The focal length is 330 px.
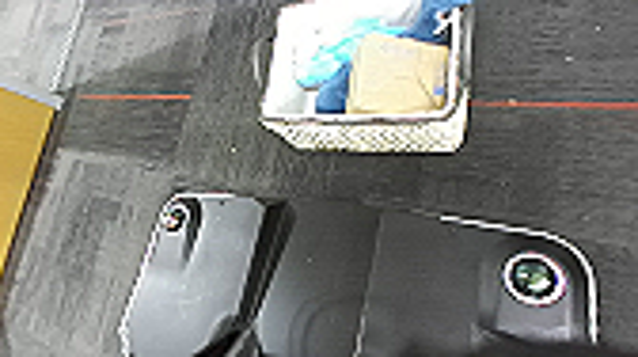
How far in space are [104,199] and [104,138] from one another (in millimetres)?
233

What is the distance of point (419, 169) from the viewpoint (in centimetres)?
70.3

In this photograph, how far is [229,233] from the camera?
0.545m

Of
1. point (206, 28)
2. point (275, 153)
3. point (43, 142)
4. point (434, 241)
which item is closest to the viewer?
point (434, 241)

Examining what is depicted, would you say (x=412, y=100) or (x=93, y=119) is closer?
(x=412, y=100)

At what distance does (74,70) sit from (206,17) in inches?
28.34

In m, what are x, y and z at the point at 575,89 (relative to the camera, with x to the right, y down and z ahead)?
(0.492, -0.171, 0.610)

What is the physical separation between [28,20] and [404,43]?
81.01 inches

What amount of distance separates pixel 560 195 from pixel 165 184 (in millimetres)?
989

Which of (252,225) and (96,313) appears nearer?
(252,225)

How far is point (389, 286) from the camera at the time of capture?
0.419 meters

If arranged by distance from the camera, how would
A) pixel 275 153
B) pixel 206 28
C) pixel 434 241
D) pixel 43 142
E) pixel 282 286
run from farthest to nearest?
pixel 43 142, pixel 206 28, pixel 275 153, pixel 282 286, pixel 434 241

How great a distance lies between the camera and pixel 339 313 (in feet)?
1.489

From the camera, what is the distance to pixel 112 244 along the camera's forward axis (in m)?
1.058

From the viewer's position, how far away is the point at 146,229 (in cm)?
101.1

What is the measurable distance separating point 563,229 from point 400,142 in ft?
1.049

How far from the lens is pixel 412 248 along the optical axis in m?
0.421

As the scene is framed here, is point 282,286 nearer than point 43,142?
Yes

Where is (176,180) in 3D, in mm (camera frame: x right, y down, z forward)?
(-403, -4, 1002)

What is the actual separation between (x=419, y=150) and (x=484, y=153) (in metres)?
0.122

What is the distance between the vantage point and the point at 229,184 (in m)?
0.913

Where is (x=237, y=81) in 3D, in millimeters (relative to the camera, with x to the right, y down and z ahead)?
(-215, -296, 982)

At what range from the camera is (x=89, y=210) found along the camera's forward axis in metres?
1.146
